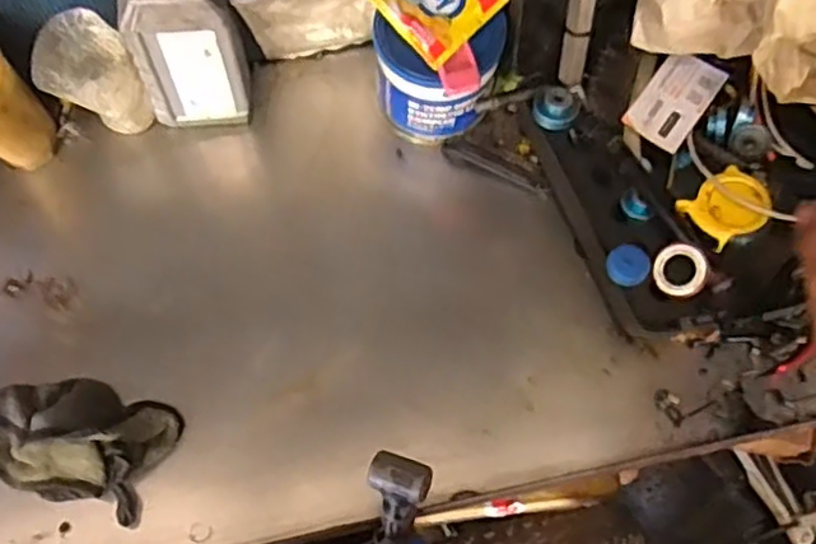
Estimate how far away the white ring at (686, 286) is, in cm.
56.4
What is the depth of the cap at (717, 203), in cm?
56.6
